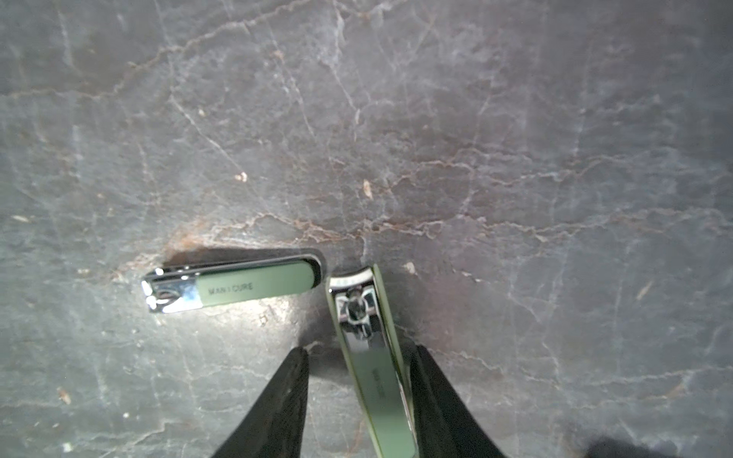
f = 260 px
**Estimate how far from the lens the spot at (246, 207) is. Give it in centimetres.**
8.8 centimetres

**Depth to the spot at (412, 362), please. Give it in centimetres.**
9.5 centimetres

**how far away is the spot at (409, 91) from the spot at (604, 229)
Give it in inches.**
3.3 inches

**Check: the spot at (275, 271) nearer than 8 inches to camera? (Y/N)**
Y

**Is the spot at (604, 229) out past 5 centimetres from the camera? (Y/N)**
Y

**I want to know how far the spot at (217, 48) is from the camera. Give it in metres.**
0.079 metres

